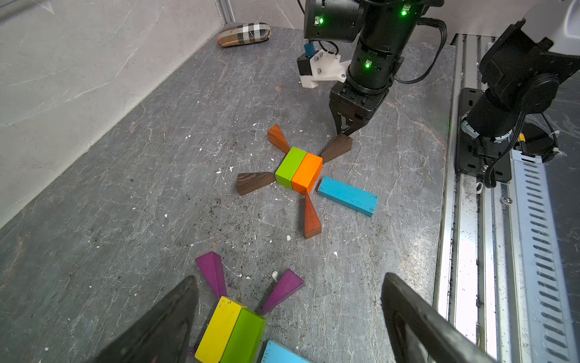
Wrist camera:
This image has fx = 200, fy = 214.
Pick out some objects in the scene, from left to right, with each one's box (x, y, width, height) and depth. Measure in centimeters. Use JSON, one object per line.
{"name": "yellow block", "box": [195, 296, 51, 67], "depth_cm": 22.9}
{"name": "purple wedge block", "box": [195, 251, 32, 48], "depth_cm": 27.1}
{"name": "plaid pencil case", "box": [218, 23, 53, 24], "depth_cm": 59.6}
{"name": "green block", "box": [220, 308, 47, 55], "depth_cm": 22.5}
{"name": "purple wedge block", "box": [260, 269, 44, 46], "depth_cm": 24.9}
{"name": "green block", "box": [275, 147, 32, 42], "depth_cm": 33.2}
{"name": "orange block", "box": [291, 153, 32, 42], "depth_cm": 32.2}
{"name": "blue rectangular block", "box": [318, 176, 60, 40], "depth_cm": 30.8}

